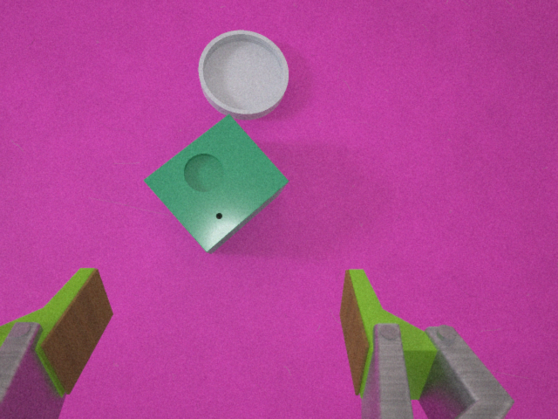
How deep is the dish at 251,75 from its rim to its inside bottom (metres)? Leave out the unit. 0.01
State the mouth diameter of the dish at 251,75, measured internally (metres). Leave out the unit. 0.07
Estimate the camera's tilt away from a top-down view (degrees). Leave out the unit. 12
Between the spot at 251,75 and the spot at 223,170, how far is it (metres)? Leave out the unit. 0.12
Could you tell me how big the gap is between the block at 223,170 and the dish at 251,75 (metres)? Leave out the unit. 0.02
